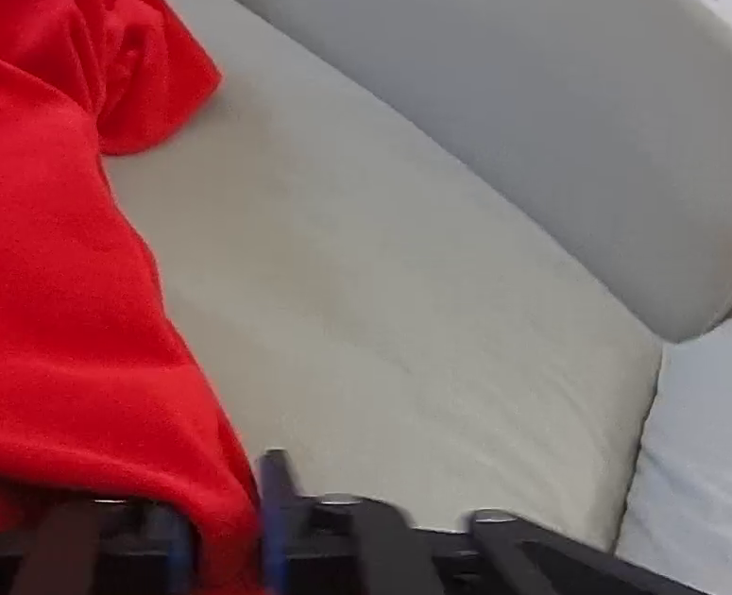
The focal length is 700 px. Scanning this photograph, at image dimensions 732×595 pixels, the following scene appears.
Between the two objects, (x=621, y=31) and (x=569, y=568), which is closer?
(x=569, y=568)

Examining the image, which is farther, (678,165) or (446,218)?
(678,165)

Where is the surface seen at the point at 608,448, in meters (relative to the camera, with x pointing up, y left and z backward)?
(-0.082, -0.139, -0.375)

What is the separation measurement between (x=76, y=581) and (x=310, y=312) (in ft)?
0.723

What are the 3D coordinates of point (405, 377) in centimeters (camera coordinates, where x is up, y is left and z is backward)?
(-3.3, -1.7, -29.4)

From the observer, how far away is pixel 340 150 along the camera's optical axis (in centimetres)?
43.0

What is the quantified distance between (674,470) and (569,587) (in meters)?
0.324

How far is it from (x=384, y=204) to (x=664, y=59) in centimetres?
30.4

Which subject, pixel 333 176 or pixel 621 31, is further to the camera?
pixel 621 31

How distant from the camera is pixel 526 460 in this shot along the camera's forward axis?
1.006ft

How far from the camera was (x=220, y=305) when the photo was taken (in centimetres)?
25.9

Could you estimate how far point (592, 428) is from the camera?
37.5 centimetres

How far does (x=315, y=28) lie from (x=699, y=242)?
1.192ft

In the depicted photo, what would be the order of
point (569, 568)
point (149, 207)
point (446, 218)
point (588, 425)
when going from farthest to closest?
point (446, 218), point (588, 425), point (149, 207), point (569, 568)

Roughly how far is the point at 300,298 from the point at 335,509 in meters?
0.196

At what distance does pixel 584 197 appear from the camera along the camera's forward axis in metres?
0.541

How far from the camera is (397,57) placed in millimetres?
563

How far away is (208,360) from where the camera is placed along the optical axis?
23.3 cm

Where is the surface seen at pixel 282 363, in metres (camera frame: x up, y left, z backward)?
(-0.024, 0.030, -0.255)

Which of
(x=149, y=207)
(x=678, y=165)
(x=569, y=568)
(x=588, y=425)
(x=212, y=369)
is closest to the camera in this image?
(x=569, y=568)

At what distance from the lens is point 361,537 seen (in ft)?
0.291

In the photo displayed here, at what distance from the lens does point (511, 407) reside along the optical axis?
33.0cm

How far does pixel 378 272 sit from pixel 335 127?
0.150m
